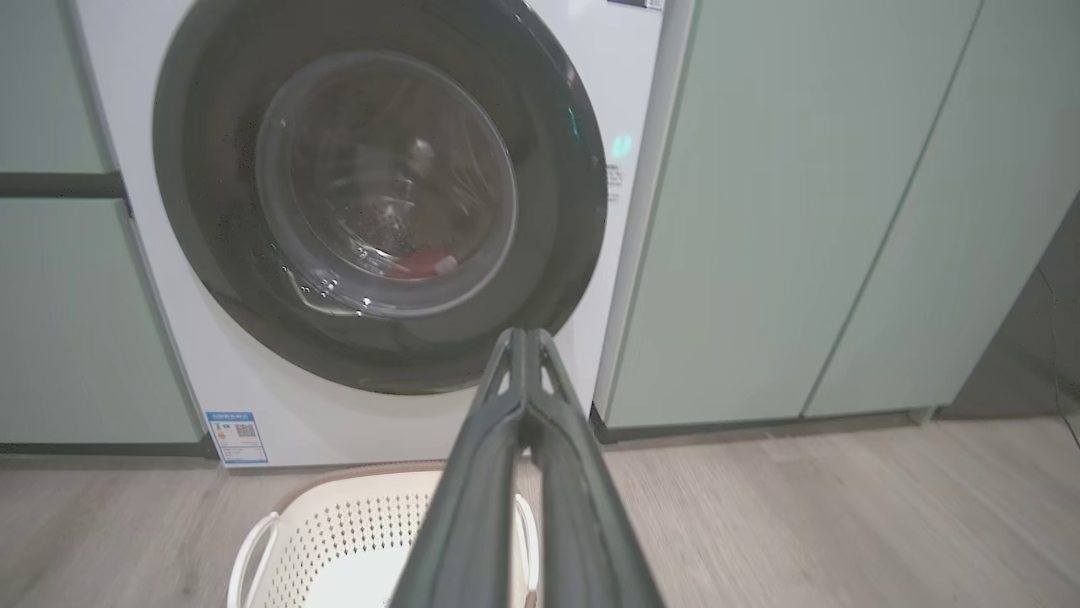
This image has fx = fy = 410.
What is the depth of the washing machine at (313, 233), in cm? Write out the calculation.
Real size ≈ 59.2 cm
Endpoints: (137, 233), (623, 233)
Size in the image = 623 − 137 = 486 px
Distance from the camera = focal length × real size / size in the image = 410 × 59.2 / 486 = 49.9 cm
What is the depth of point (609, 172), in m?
0.510
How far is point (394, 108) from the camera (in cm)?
46.1
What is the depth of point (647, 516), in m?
0.674
